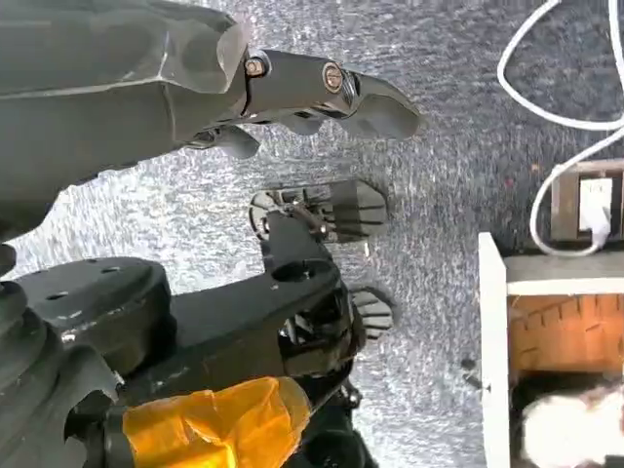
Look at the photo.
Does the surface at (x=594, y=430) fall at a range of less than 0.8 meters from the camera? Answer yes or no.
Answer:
yes
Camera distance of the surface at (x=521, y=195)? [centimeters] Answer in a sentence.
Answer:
From the viewpoint of this photo, the surface at (x=521, y=195) is 60.5 centimeters away.
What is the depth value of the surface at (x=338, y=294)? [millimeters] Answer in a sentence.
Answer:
Relative to the camera, the surface at (x=338, y=294) sits at a depth of 301 millimeters.
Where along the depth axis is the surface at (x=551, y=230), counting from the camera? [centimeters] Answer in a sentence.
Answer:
The camera is separated from the surface at (x=551, y=230) by 59.8 centimeters.
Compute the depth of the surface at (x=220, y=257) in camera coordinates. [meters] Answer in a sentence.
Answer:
The surface at (x=220, y=257) lies at roughly 0.800 meters from the camera.
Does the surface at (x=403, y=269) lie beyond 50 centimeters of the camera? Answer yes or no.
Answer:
yes
